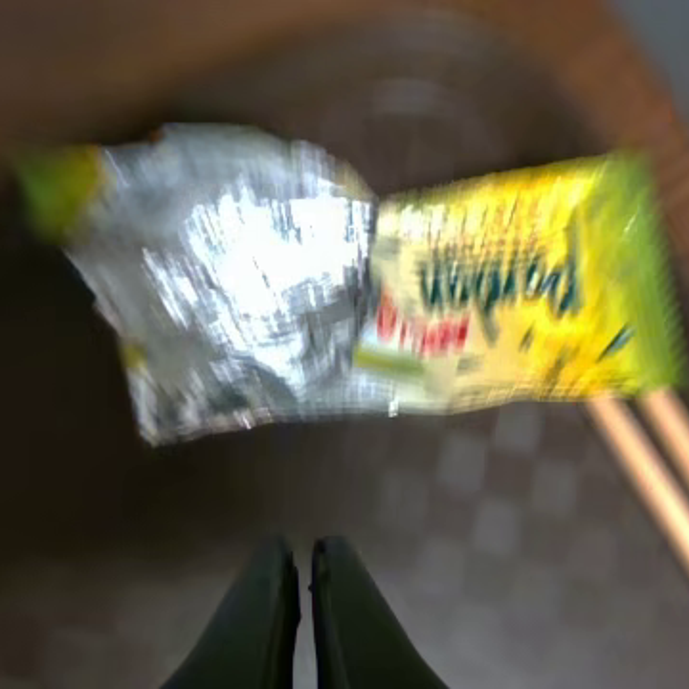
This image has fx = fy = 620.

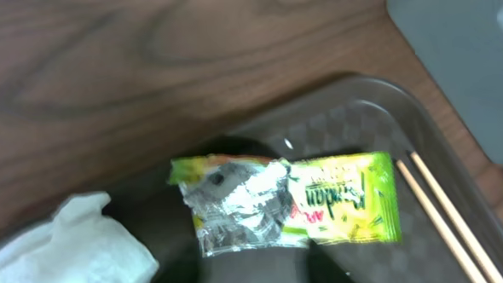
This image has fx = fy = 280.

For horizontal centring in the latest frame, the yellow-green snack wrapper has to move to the left.
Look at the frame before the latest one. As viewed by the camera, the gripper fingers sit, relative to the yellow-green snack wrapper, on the left.
